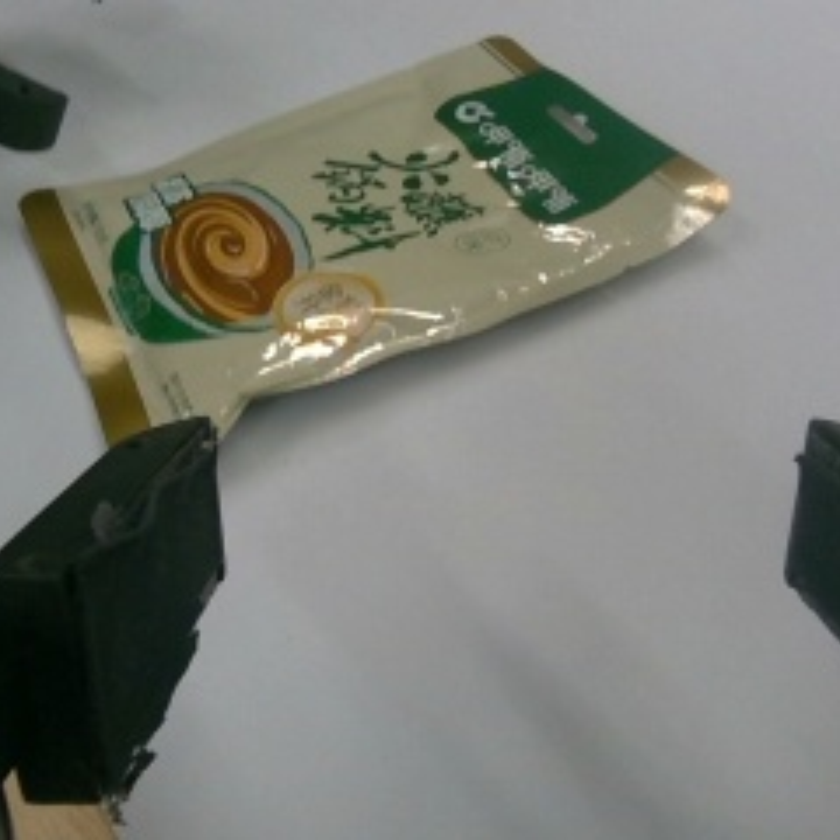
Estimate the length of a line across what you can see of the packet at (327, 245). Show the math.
Actual size ≈ 18.3 cm
Edges: (72, 331), (653, 136)
Size in pixels = √((653 - 72)² + (331 - 136)²) = 613 px
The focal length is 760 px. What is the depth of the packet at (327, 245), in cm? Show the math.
Distance = focal length · actual size / size in pixels = 760 · 18.3 / 613 = 22.7 cm
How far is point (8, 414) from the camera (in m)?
0.205
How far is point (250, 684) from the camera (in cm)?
16.5
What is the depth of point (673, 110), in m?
0.267
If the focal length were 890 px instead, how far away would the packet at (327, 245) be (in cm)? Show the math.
Distance = focal length · actual size / size in pixels = 890 · 18.3 / 613 = 26.6 cm
